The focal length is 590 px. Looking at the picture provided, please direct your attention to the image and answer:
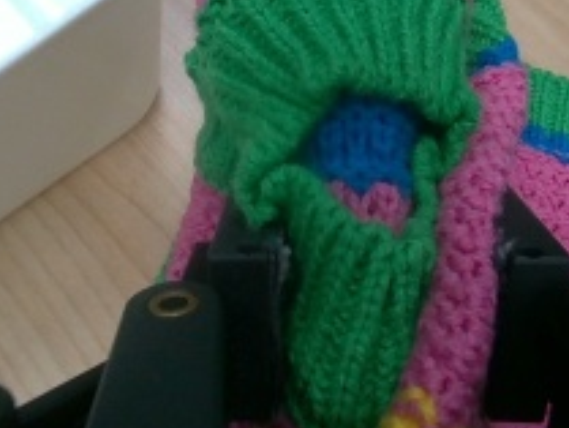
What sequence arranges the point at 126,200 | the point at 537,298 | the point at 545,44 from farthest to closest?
the point at 545,44, the point at 126,200, the point at 537,298

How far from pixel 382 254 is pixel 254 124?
0.027m

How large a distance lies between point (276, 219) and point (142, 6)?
0.109 meters

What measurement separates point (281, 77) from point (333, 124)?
0.010m

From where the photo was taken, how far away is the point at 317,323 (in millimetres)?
79

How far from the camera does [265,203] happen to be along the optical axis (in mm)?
84

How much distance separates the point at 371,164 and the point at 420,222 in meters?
0.010

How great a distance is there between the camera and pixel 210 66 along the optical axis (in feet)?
0.291

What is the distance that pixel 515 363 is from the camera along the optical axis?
3.04 inches

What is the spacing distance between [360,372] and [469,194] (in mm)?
28

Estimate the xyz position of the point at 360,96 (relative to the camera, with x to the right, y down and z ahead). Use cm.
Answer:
(1.1, -1.7, 8.4)

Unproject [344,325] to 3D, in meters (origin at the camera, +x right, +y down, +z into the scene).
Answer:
(0.008, 0.014, 0.077)

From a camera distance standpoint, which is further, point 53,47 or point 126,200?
point 126,200

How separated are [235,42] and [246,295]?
3.7 centimetres

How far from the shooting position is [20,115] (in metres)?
0.163

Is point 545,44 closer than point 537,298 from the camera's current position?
No

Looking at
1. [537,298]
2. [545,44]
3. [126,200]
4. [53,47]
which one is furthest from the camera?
[545,44]

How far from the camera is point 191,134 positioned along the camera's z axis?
234 millimetres

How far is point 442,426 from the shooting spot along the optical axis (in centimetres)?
7.3

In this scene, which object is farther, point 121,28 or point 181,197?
point 181,197

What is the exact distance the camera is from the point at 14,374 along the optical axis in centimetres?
20.0

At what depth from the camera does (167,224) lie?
8.76 inches

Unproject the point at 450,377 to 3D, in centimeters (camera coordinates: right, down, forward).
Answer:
(2.1, 2.0, 7.4)
